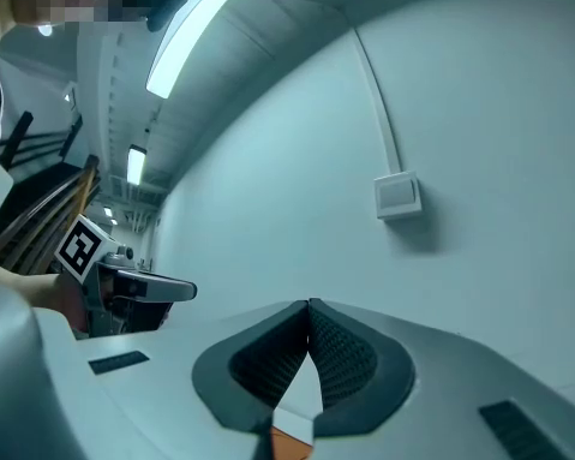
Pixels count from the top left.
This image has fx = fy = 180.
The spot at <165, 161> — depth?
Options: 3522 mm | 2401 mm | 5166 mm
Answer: 2401 mm
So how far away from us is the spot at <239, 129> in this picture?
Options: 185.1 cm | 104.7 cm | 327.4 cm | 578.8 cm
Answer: 104.7 cm
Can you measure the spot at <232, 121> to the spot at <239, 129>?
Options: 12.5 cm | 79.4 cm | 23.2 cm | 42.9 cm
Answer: 23.2 cm
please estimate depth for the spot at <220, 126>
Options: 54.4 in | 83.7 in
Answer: 54.4 in
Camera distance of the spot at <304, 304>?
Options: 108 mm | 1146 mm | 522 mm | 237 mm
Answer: 108 mm
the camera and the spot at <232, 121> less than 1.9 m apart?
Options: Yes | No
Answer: Yes
